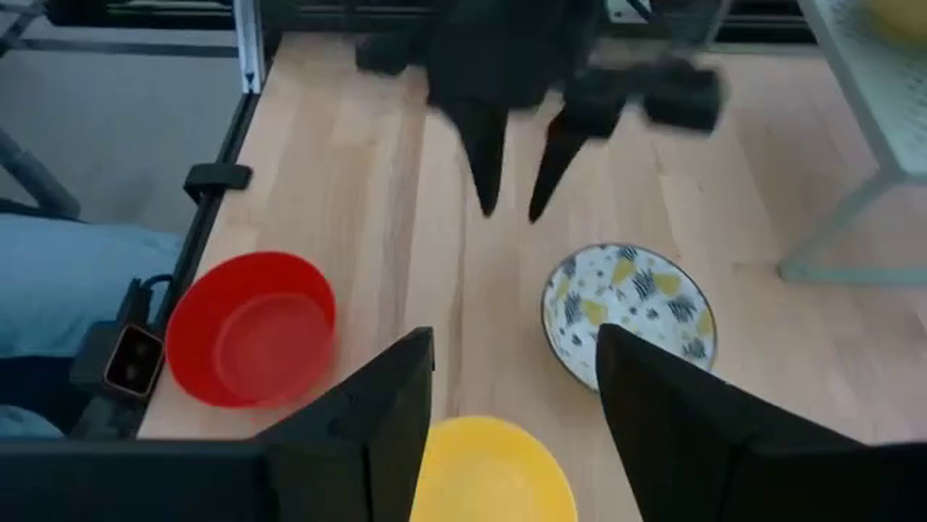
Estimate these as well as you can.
Measured horizontally, which side edge of the photo is a shorter distance from the red bowl at pixel (249, 341): right or left?
Answer:
left
If a hook dragged the patterned bowl at pixel (616, 284) horizontally until it lined up with the picture's centre, would it move left or right?
Answer:
left
If someone blew on the patterned bowl at pixel (616, 284) from the side facing away from the middle of the photo, which way would it drift in the image, right or left?
Answer:
left
To centre the red bowl at pixel (249, 341) in view, should the wrist camera pan right or left?
Answer:
left
